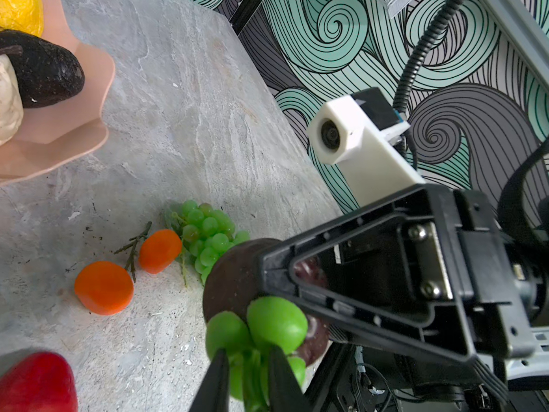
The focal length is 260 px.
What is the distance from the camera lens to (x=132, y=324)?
226 mm

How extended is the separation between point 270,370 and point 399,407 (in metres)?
0.443

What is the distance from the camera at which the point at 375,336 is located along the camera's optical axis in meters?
0.104

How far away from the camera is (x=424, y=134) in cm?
61.3

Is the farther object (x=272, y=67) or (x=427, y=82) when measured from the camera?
(x=272, y=67)

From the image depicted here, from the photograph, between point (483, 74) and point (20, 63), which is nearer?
point (20, 63)

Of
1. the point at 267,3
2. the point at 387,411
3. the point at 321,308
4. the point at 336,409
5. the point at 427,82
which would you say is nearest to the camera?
the point at 321,308

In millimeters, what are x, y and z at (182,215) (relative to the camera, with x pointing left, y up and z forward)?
(110, -10, 303)

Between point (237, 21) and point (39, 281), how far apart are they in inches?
30.38

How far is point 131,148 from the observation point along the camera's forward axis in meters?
0.306

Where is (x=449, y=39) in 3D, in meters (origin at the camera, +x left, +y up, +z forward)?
(-0.335, 0.303, 0.557)

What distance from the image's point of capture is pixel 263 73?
30.04 inches

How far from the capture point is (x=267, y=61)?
74.6 cm

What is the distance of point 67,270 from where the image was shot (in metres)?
0.208

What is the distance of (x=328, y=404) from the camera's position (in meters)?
0.348

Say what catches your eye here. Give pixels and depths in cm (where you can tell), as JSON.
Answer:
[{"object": "twig", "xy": [130, 261]}, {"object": "dark maroon fruit", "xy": [234, 278], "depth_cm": 11.2}]

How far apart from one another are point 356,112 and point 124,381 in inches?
10.09

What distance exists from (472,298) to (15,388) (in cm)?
23.4
